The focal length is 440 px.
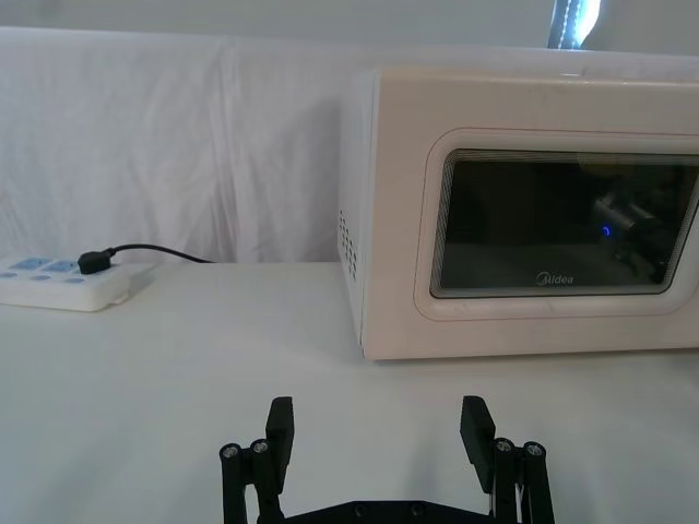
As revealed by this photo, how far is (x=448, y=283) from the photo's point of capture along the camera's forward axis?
374mm

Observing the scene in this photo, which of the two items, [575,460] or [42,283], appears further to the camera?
[42,283]

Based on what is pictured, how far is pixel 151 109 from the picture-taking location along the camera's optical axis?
1.984 feet

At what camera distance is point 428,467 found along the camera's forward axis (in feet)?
0.960

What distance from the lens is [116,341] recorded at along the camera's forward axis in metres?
0.427

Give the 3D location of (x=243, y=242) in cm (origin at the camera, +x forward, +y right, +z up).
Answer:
(68.6, -17.5, 3.0)

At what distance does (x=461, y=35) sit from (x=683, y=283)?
2.060ft

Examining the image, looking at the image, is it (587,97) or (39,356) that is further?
(39,356)

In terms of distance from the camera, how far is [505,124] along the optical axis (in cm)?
31.7

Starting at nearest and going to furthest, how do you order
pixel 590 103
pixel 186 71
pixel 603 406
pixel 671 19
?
1. pixel 590 103
2. pixel 603 406
3. pixel 186 71
4. pixel 671 19

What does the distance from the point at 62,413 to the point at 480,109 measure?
0.388m

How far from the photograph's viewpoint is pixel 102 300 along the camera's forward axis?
0.485 metres

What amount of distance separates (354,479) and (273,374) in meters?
0.132

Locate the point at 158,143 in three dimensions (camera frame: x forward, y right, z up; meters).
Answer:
(0.621, -0.281, 0.171)

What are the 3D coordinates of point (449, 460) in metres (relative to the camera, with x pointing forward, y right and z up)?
(0.299, 0.067, -0.138)

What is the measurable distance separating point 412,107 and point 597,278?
0.245m

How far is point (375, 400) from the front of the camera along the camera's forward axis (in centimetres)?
35.7

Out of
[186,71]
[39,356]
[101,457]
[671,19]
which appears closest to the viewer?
[101,457]

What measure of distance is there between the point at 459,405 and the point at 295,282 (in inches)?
11.41

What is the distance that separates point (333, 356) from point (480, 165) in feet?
0.716

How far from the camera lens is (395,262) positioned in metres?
0.352

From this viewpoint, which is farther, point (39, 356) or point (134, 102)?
point (134, 102)

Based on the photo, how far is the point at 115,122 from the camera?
0.606 m
